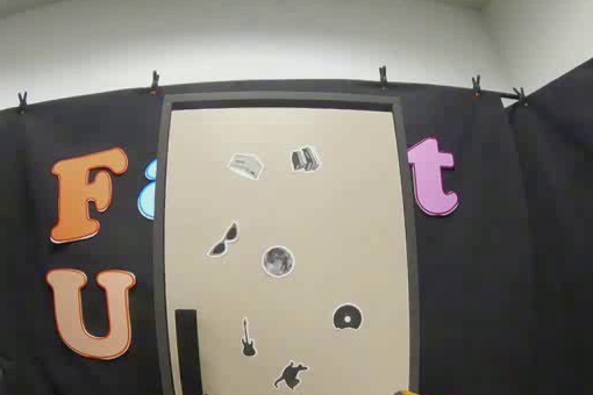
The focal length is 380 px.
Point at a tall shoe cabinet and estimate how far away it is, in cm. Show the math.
Location: (290, 308)
Endpoints: (163, 307), (416, 307)
Span in pixels = 416 - 163 = 253 px
Physical span ≈ 36.0 cm
Depth = focal length * physical span / span in pixels = 380 * 36.0 / 253 = 54.1 cm
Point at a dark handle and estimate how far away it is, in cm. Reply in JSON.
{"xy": [187, 351], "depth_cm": 46.8}
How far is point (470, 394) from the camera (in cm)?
98.3
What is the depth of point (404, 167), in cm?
55.6
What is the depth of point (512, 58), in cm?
154.1
